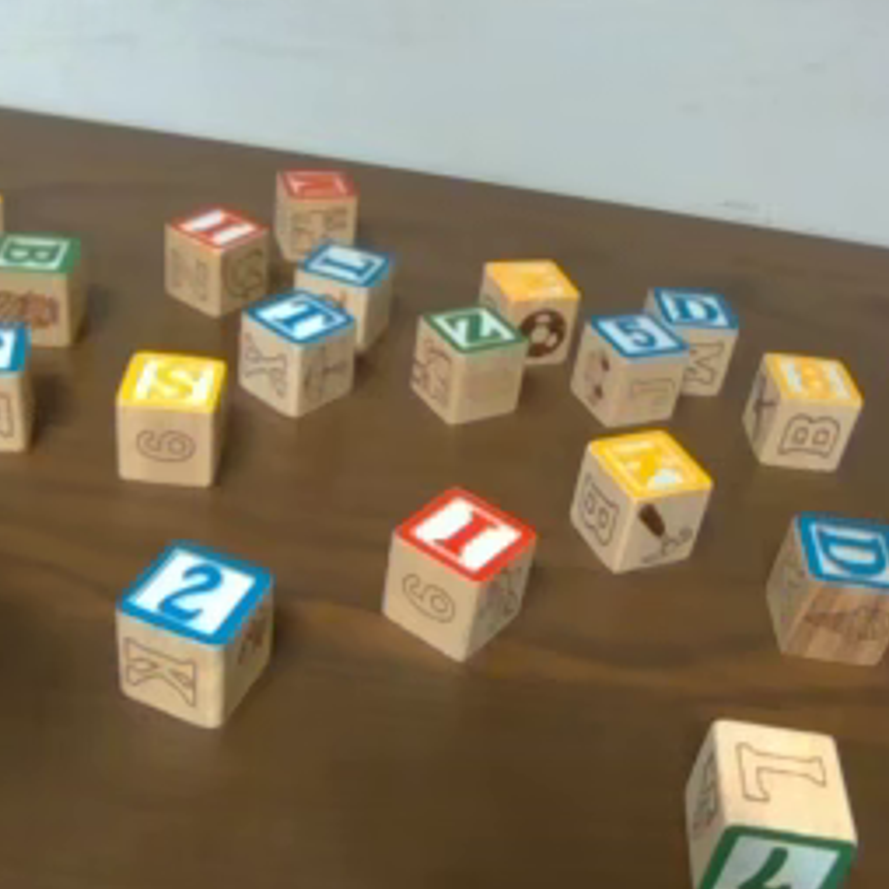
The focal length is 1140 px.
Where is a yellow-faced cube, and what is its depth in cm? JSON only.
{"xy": [176, 383], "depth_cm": 35.4}
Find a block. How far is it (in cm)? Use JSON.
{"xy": [201, 603], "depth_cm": 28.0}
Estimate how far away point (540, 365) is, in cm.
44.8
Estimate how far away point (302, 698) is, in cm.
30.0
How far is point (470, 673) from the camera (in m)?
0.32
